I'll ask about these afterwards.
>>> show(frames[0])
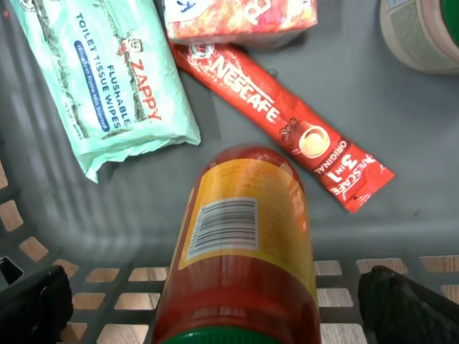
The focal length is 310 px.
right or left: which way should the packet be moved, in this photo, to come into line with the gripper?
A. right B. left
B

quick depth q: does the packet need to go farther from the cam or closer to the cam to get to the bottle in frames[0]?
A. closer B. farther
A

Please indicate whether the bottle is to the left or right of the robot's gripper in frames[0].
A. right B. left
A

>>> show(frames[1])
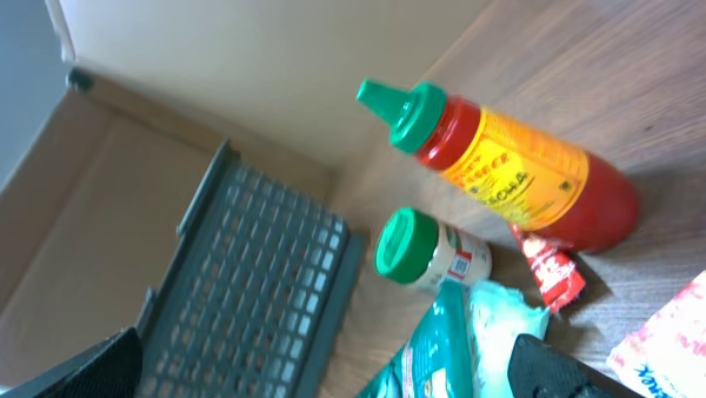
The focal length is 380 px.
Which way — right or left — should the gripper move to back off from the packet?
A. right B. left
B

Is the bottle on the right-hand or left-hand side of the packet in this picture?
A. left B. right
A

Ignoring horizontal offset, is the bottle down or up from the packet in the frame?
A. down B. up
B

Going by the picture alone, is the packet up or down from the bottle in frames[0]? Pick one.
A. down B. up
A

